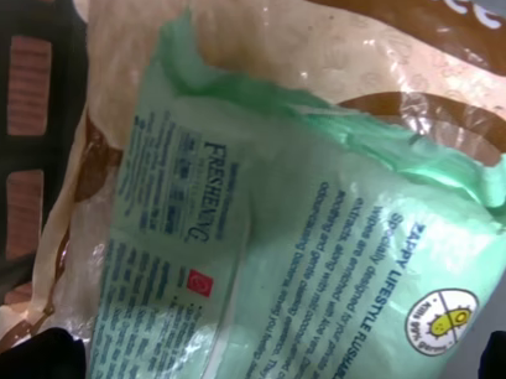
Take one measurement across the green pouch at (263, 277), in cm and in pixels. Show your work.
Physical span ≈ 6.8 cm
Edges: (114, 214), (449, 355)
Span in the image = √((449 - 114)² + (355 - 214)²) = 363 px
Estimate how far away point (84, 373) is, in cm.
9.8
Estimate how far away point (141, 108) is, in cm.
7.4
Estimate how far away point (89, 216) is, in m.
0.097
